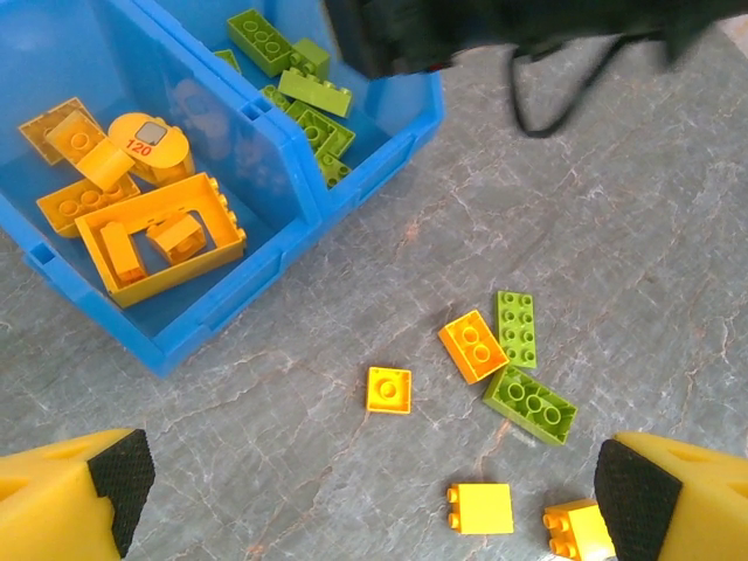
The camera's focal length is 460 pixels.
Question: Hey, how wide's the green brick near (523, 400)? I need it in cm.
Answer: 3.6 cm

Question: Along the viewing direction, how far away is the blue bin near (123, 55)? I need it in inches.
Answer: 13.7 in

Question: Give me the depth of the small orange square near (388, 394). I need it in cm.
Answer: 34.2 cm

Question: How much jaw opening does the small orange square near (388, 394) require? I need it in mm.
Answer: 33 mm

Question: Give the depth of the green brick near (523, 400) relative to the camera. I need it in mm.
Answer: 349 mm

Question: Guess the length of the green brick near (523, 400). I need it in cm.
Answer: 6.8 cm

